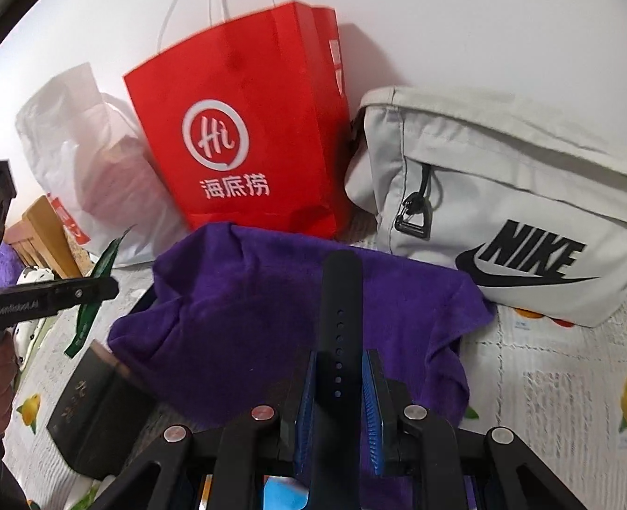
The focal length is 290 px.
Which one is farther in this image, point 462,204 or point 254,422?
point 462,204

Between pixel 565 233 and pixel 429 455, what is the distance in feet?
0.720

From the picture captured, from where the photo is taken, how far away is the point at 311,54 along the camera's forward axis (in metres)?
0.213

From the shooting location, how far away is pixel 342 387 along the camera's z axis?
0.350 feet

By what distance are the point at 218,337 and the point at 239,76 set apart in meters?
0.254

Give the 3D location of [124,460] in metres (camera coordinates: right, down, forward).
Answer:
(-0.191, 0.188, 0.179)

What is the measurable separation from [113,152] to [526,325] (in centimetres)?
54.9

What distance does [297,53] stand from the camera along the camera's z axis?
204 millimetres

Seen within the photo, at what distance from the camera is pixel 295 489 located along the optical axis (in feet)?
0.389

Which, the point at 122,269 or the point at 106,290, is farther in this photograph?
the point at 122,269

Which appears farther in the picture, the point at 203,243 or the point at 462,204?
the point at 203,243

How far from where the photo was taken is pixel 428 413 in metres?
0.070

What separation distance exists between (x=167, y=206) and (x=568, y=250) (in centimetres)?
48.3

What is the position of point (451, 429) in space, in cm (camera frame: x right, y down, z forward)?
(3.7, 4.7, 6.2)

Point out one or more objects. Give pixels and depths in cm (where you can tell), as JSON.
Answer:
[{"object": "white plastic bag", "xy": [76, 153]}, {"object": "pale grey Nike bag", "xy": [515, 191], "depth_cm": 18.0}, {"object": "purple towel", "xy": [249, 322], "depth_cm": 27.9}, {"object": "dark silicone watch strap", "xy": [340, 340], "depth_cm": 11.9}, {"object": "red paper bag", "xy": [244, 134], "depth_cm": 26.9}]

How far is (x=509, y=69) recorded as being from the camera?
23.1 centimetres

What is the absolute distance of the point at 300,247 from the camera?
1.024ft

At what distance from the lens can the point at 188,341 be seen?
27.2 cm
